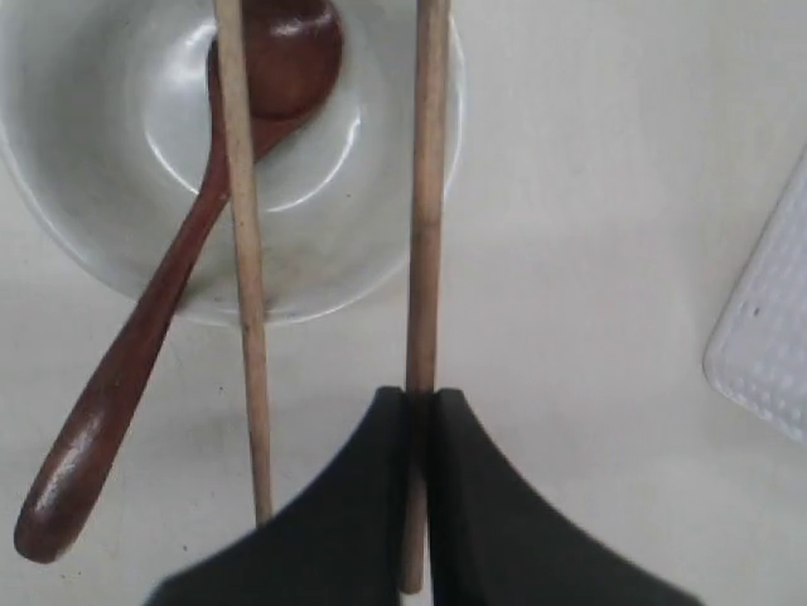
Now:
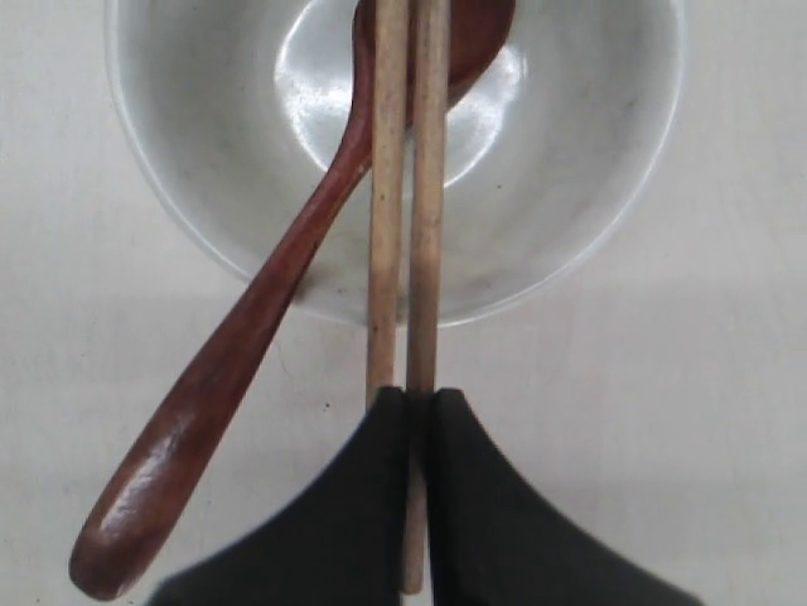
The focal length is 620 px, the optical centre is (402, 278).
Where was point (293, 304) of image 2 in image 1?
[176, 315]
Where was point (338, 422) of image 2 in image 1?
[231, 401]
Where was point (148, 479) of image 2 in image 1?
[71, 466]
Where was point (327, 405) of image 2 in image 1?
[220, 388]
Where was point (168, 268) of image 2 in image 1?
[60, 284]
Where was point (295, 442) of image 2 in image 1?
[194, 422]
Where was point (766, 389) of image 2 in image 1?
[571, 336]
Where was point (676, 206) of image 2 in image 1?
[492, 199]
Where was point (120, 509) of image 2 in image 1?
[52, 491]
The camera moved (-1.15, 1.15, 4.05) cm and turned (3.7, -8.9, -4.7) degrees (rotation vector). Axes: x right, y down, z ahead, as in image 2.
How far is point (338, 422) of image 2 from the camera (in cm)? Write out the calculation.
Same point in image 1: (231, 401)
Lens distortion: small
Corrected for the turn = (231, 401) rotated by (-3.7, 8.9, 4.7) degrees = (319, 428)
Shift in x = 319 − 338 = -19 px
Pixels from centre = 319 − 402 = -83 px
Depth = (focal length × move right − pixels from centre × move ahead) ÷ shift = (620 × (-1.15) − (-83) × 4.05) ÷ (-19) = (-713 − (-336.15)) ÷ (-19) = -376.85 ÷ (-19) = 19.8 cm
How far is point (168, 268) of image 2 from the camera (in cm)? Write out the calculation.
Same point in image 1: (60, 284)
Lens distortion: small
Corrected for the turn = (60, 284) rotated by (-3.7, 8.9, 4.7) degrees = (175, 300)
Shift in y = 300 − 268 = 32 px
Pixels from centre = 300 − 278 = 22 px
Depth = (focal length × move down − pixels from centre × move ahead) ÷ shift = (620 × 1.15 − 22 × 4.05) ÷ 32 = (713 − 89.1) ÷ 32 = 623.9 ÷ 32 = 19.5 cm
